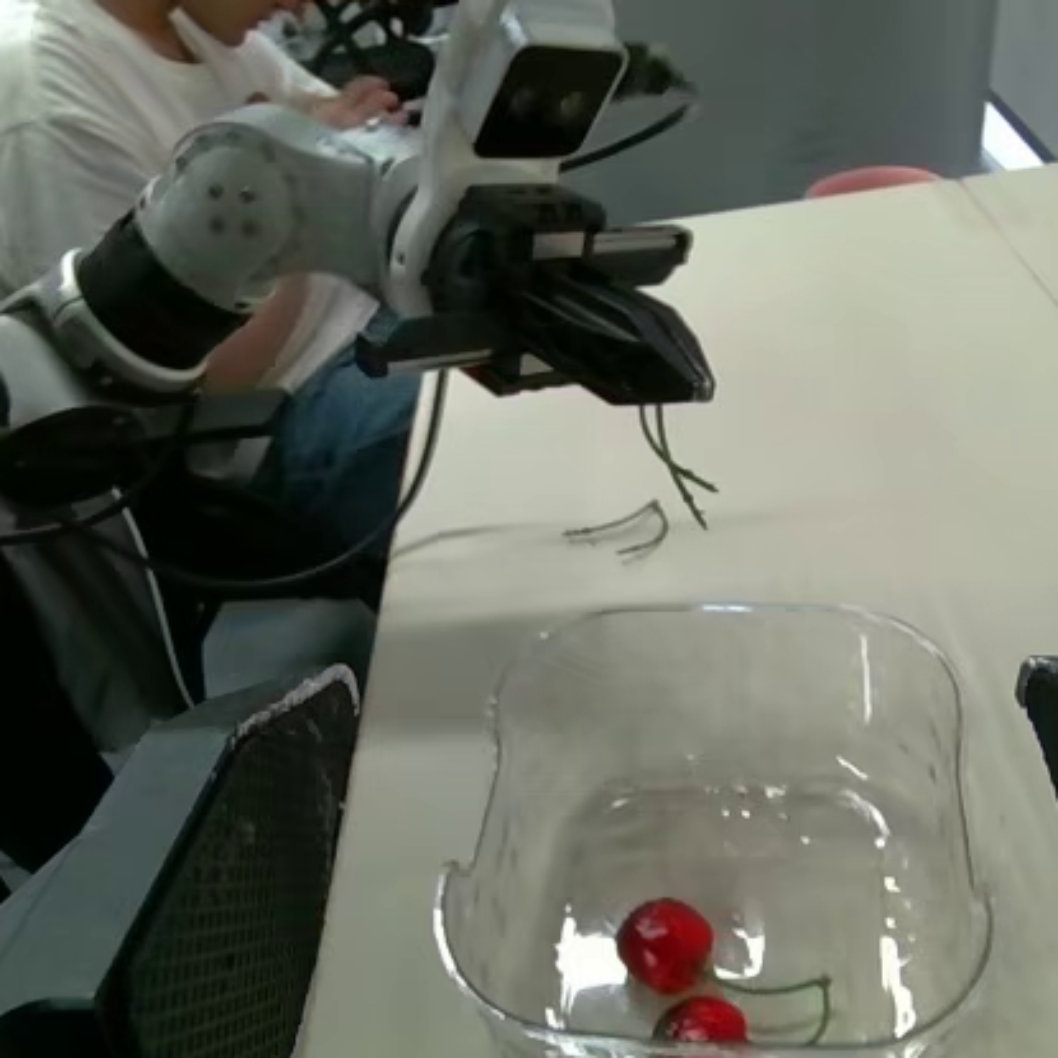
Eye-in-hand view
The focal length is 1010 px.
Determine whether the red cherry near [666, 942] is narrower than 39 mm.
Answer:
Yes
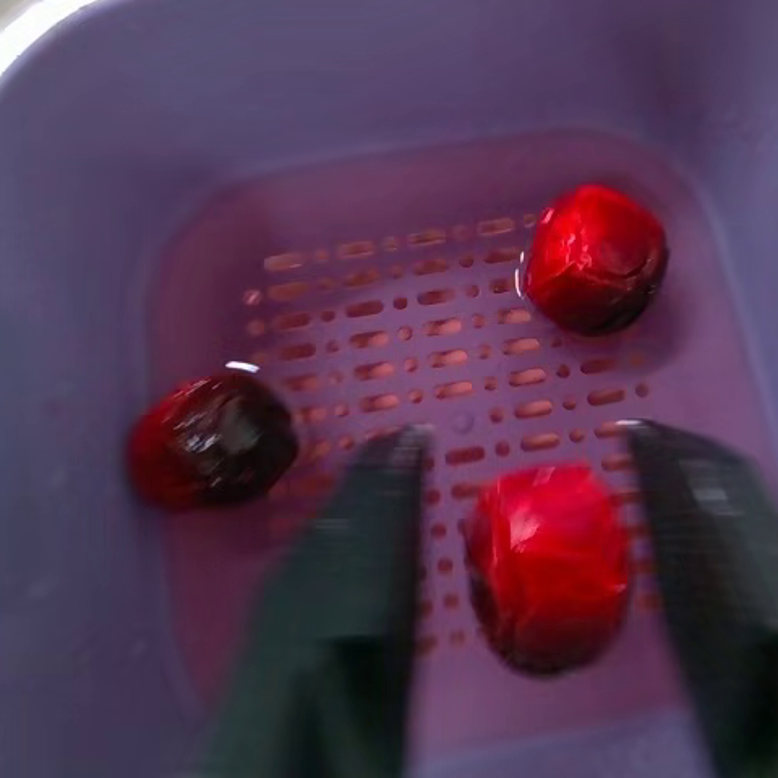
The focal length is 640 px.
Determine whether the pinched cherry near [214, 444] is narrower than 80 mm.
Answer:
Yes
